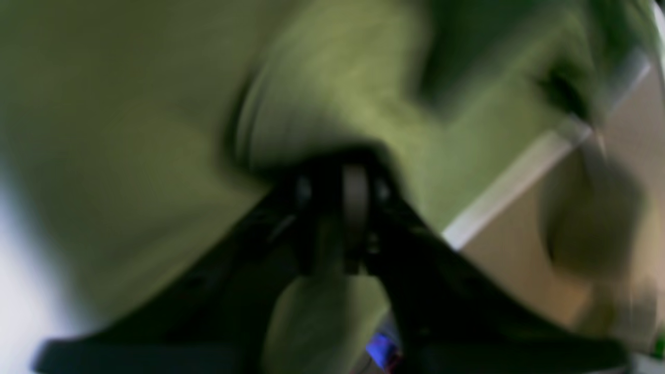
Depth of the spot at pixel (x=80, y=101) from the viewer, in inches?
Close to 3.8in.
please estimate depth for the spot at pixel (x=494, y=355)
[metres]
Roughly 0.042m from the viewpoint.
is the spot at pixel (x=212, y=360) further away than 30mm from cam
Yes
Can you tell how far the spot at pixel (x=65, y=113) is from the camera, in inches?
Depth: 3.8in.
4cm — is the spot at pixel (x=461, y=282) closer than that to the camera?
No
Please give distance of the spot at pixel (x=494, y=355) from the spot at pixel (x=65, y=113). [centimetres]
I get 13.9cm.
